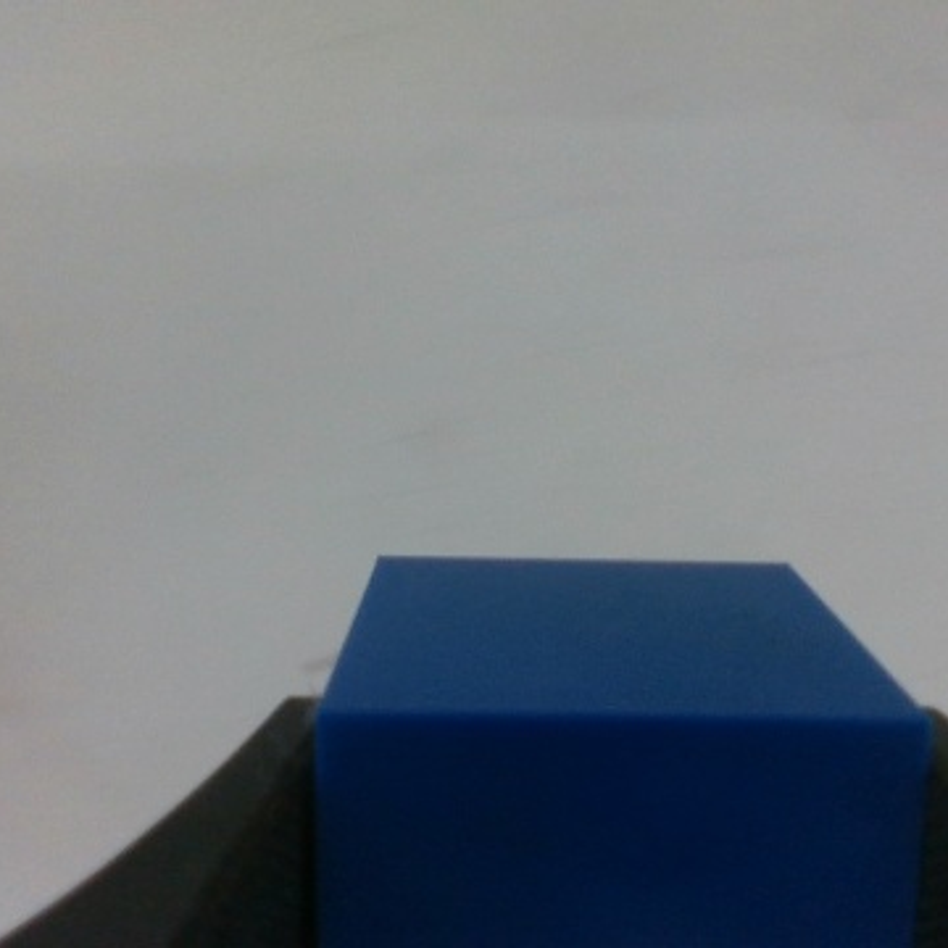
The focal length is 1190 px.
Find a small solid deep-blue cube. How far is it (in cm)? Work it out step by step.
Location: (622, 741)
Edge pixels: (317, 753), (928, 753)
Apparent size = 928 - 317 = 611 px
Real size ≈ 5.2 cm
Depth = focal length · real size / apparent size = 1190 · 5.2 / 611 = 10.1 cm
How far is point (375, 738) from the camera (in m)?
0.097
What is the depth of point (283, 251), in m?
0.274
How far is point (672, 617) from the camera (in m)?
0.134
